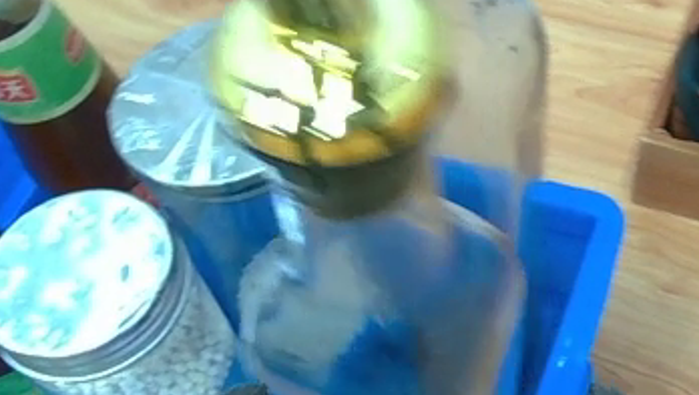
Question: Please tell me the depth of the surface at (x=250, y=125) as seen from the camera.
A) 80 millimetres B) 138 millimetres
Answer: B) 138 millimetres

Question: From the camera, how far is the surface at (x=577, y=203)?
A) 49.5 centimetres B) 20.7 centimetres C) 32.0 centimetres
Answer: C) 32.0 centimetres

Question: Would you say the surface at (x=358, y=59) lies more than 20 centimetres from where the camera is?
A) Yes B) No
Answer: B) No

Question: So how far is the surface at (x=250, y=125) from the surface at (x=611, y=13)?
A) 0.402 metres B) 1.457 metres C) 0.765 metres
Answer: A) 0.402 metres

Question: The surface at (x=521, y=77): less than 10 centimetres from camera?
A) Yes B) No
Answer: B) No

